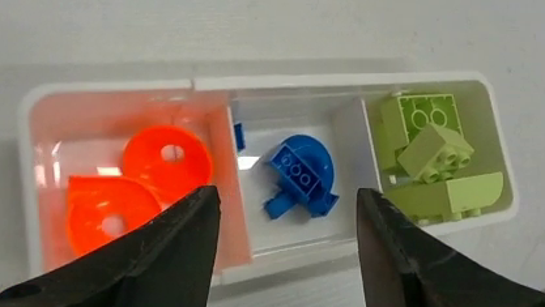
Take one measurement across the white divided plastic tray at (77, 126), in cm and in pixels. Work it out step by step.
Real span ~ 9.8 cm
Opposite edges: (264, 76), (272, 271)
Span in the image = sqrt((272 - 264)**2 + (271 - 76)**2) = 195 px
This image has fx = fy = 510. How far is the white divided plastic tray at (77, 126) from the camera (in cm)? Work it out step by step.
Distance from the camera = focal length * real span / span in the image = 510 * 9.8 / 195 = 25.6 cm
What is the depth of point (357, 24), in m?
0.381
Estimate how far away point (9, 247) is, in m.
0.251
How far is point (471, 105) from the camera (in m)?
0.344
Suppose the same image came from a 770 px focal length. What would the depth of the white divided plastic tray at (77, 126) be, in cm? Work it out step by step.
Distance from the camera = focal length * real span / span in the image = 770 * 9.8 / 195 = 38.7 cm
